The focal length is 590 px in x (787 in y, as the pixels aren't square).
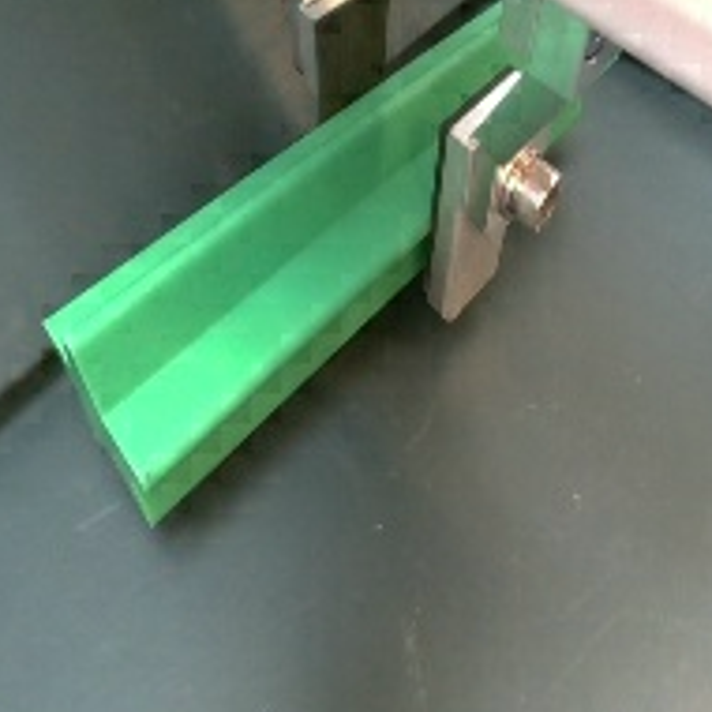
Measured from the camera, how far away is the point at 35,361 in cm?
12.9

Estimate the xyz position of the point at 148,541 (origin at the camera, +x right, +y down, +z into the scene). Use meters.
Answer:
(-0.042, 0.028, 0.119)

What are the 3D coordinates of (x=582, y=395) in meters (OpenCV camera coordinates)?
(0.054, 0.007, 0.140)

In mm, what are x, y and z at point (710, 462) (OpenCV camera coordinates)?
(80, 18, 132)

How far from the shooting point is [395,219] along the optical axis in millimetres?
143

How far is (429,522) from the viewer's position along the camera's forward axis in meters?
0.123

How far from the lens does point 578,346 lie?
147 millimetres

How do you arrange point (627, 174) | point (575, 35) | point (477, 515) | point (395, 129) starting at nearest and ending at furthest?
point (575, 35) < point (477, 515) < point (395, 129) < point (627, 174)

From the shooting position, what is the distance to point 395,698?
0.351 feet

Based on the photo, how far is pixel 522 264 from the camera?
0.159m

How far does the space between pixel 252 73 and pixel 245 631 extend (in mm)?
107

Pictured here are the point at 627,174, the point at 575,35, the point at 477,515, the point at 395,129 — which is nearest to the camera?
the point at 575,35

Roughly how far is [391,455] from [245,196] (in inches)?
2.08

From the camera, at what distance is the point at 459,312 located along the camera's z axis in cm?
14.9

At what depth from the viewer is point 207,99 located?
15.0 centimetres

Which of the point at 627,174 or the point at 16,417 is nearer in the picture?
the point at 16,417

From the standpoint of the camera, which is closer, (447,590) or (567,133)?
(447,590)

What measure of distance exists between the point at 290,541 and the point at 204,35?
98 mm

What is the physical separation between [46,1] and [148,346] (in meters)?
0.064

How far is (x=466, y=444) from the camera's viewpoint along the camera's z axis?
13.2 centimetres

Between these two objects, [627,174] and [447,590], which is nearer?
[447,590]

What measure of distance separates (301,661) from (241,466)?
0.111 ft
